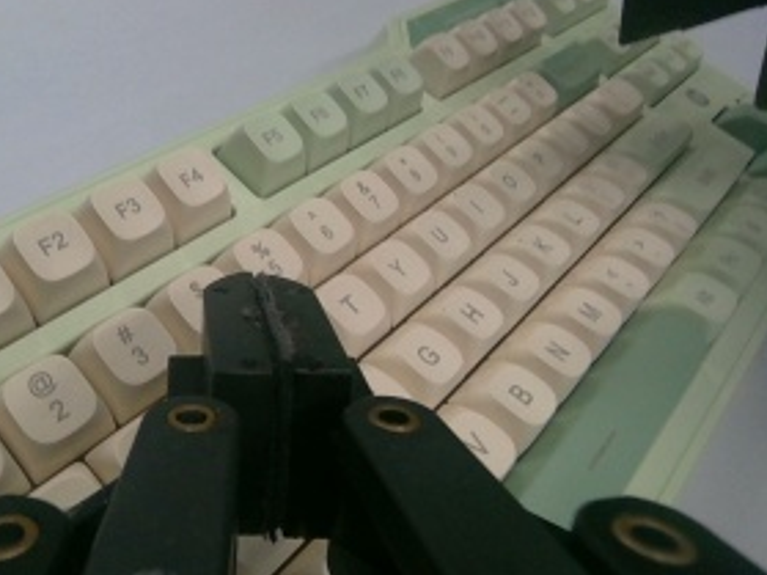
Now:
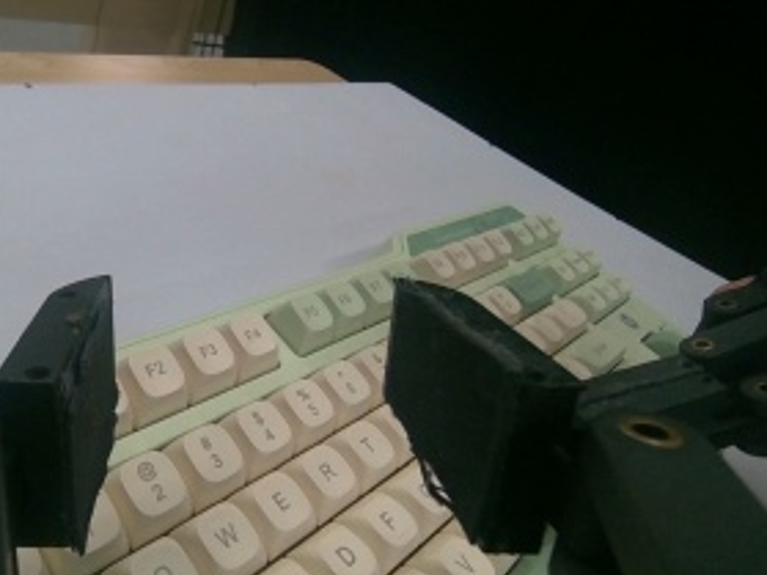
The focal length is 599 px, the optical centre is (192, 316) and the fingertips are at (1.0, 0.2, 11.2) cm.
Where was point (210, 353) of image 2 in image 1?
[131, 212]
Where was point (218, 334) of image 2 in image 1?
[142, 185]
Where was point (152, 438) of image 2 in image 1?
[57, 336]
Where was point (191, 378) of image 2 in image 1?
[105, 248]
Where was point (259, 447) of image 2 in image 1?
[199, 327]
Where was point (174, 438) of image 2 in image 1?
[85, 333]
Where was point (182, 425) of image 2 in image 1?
[99, 311]
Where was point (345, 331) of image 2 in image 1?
[321, 158]
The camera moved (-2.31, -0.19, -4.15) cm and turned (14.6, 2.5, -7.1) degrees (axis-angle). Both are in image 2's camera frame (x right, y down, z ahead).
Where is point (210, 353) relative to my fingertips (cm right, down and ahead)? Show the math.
Match in image 1: (131, 212)
Lens distortion: small
Without the rotation = (131, 212) rotated by (-14.6, -2.5, 7.1) degrees = (109, 357)
Shift in x = 109 − 210 = -101 px
Pixels from centre = 109 − 192 = -83 px
Depth = (focal length × move right − pixels from centre × move ahead) / shift = (599 × (-2.31) − (-83) × (-4.15)) / (-101) = (-1383.69 − 344.45) / (-101) = -1728.14 / (-101) = 17.1 cm
Right of the camera = (x − centre x) × depth / focal length = (210 − 192) × 17.1 / 599 = 0.5 cm
Down from the camera = (y − centre y) × depth / focal length = (353 − 316) × 17.1 / 599 = 1.1 cm
From the fingertips = (right, down, depth) − fingertips = (0.5, 1.1, 17.1) − (1.0, 0.2, 11.2) = (-0.5, 0.9, 5.9) cm
Would closing now pinch that exact spot? no
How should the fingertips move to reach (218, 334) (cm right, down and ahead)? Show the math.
Match in image 1: (142, 185)
Lens distortion: small
Without the rotation = (142, 185) rotated by (-14.6, -2.5, 7.1) degrees = (124, 332)
Shift in x = 124 − 218 = -94 px
Pixels from centre = 124 − 192 = -68 px
Depth = (focal length × move right − pixels from centre × move ahead) / shift = (599 × (-2.31) − (-68) × (-4.15)) / (-94) = (-1383.69 − 282.2) / (-94) = -1665.89 / (-94) = 17.7 cm
Right of the camera = (x − centre x) × depth / focal length = (218 − 192) × 17.7 / 599 = 0.8 cm
Down from the camera = (y − centre y) × depth / focal length = (334 − 316) × 17.7 / 599 = 0.5 cm
From the fingertips = (right, down, depth) − fingertips = (0.8, 0.5, 17.7) − (1.0, 0.2, 11.2) = (-0.2, 0.3, 6.5) cm
Would closing now pinch that exact spot? no
